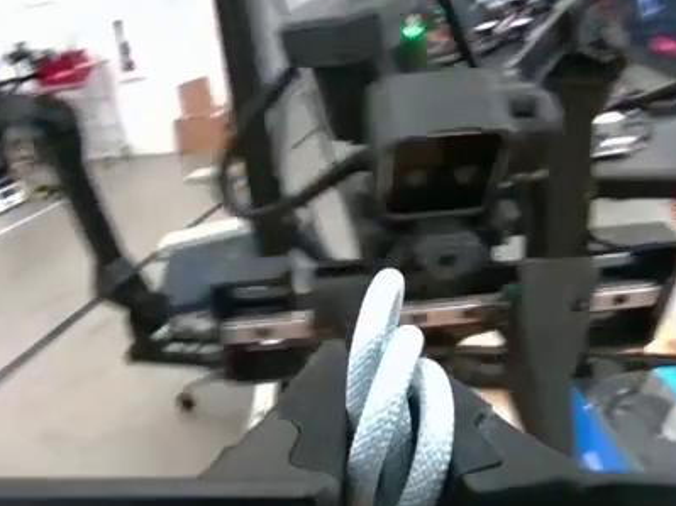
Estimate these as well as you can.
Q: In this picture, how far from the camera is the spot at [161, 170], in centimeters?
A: about 500.2 centimeters
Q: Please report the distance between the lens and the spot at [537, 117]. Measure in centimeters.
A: about 20.5 centimeters
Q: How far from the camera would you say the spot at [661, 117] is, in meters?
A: about 1.251 meters
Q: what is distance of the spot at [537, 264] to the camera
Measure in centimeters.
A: about 21.3 centimeters
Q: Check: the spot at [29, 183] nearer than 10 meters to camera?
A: yes
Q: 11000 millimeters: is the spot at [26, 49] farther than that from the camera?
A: no
